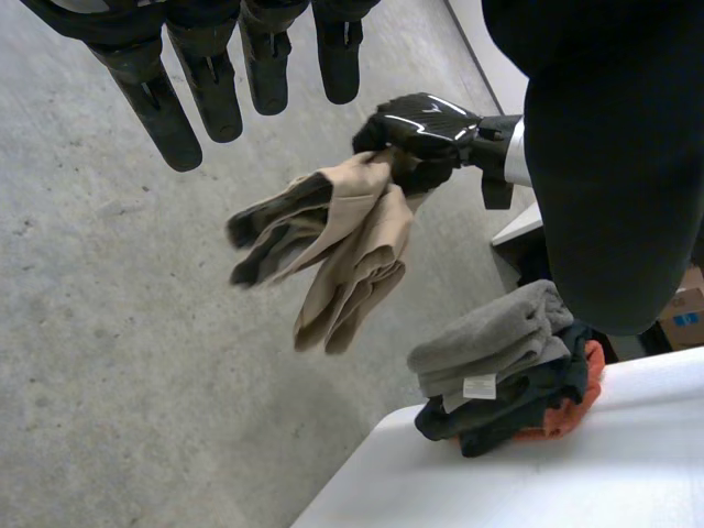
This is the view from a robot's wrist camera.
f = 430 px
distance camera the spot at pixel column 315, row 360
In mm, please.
851 mm

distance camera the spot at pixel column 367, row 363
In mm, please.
957 mm

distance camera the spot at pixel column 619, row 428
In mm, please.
519 mm

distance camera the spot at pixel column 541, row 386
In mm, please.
530 mm

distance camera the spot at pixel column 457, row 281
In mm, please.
1407 mm

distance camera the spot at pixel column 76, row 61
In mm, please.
702 mm

